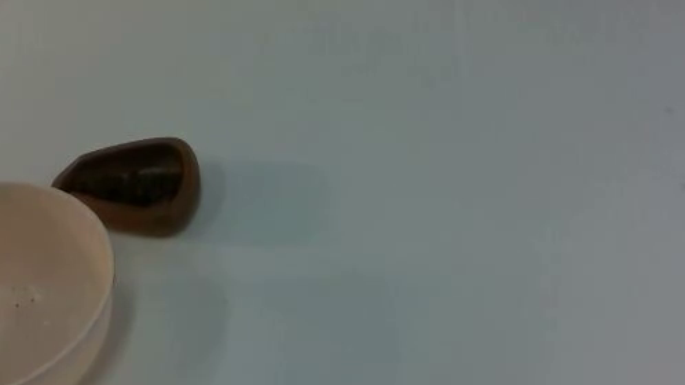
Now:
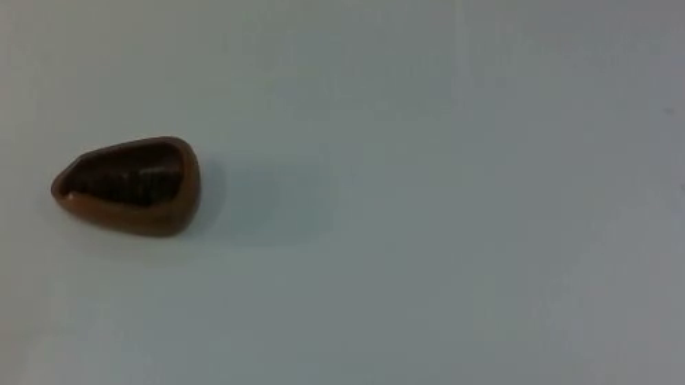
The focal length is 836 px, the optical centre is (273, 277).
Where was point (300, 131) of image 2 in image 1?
[300, 131]
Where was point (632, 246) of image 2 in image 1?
[632, 246]
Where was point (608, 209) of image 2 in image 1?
[609, 209]
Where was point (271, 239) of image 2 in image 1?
[271, 240]
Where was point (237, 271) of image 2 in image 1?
[237, 271]
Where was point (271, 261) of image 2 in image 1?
[271, 262]
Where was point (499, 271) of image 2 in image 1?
[500, 271]
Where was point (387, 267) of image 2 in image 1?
[387, 267]
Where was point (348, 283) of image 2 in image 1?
[348, 284]
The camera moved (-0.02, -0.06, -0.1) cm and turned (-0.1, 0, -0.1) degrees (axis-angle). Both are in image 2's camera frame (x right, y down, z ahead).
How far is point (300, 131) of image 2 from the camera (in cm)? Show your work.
In image 1: (300, 131)
Lens distortion: small
Without the rotation = (300, 131) rotated by (0.1, 0, 0.1) degrees = (300, 130)
Disparity in y = 130 - 131 = -1 px, too small to triangulate
Depth by eye ≈ 58.9 cm
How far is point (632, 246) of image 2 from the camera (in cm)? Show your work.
In image 1: (632, 246)
Lens distortion: small
Without the rotation = (632, 246) rotated by (0.1, 0, 0.1) degrees = (632, 245)
Disparity in y = 245 - 246 = -1 px, too small to triangulate
Depth by eye ≈ 50.4 cm
